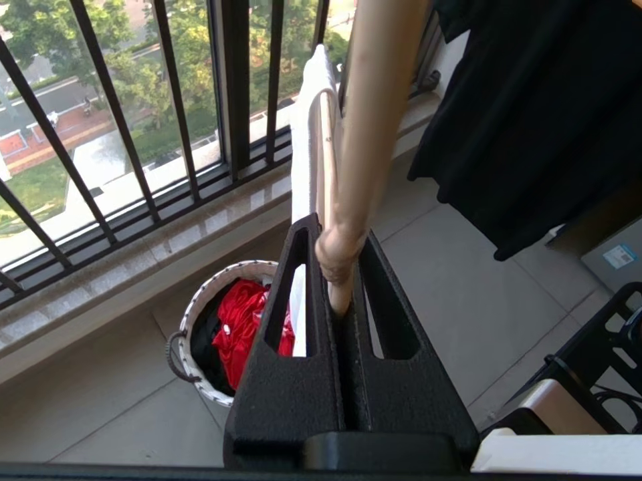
### Quick one: depth of the spot at pixel (x=613, y=148) in meters? Tell me briefly.
0.78 m, roughly.

### Quick one: depth of the spot at pixel (x=507, y=378) in meters? Tell me briefly.
1.54 m, roughly.

### Quick one: depth of the spot at pixel (x=69, y=334) in meters? Tell me briefly.
1.22 m, roughly.

